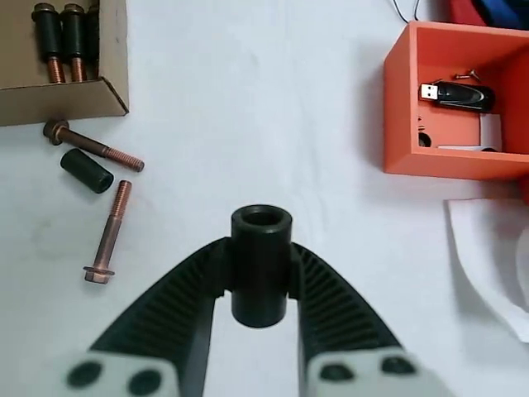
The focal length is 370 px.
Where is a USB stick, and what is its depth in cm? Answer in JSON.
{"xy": [455, 94], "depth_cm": 30.1}
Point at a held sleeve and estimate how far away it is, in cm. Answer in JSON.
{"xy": [261, 241], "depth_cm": 12.4}
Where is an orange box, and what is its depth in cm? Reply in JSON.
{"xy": [446, 161], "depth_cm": 26.2}
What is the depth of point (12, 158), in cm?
28.4
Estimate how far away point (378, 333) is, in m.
0.09
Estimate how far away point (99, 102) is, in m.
0.27
